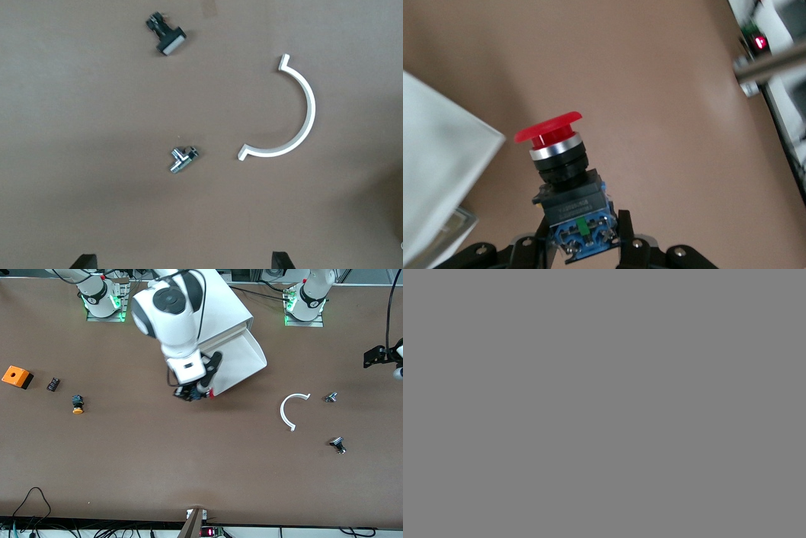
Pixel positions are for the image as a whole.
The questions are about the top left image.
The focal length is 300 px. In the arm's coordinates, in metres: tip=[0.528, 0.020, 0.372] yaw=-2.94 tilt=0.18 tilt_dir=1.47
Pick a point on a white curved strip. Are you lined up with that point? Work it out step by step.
White curved strip: at (311, 108)
Going straight down, the gripper lands at: (209, 129)
Gap right in the picture: about 0.173 m
Gap up in the picture: about 0.036 m
Picture right, in the arm's axes = (cos(yaw), sin(yaw)) = (cos(-2.94), sin(-2.94)) = (-0.980, -0.200)
Picture up, in the arm's axes = (-sin(yaw), cos(yaw)) = (0.200, -0.980)
Move = gap right * picture right + gap up * picture up = 0.173 * (-0.980, -0.200) + 0.036 * (0.200, -0.980) = (-0.162, -0.070) m
Target = tip + move = (0.528, 0.020) + (-0.162, -0.070) = (0.366, -0.050) m
Distance to move = sqrt((-0.162)^2 + (-0.070)^2) = 0.176 m
Lined up (within 0.02 m)? 0.176 >= 0.02, so no
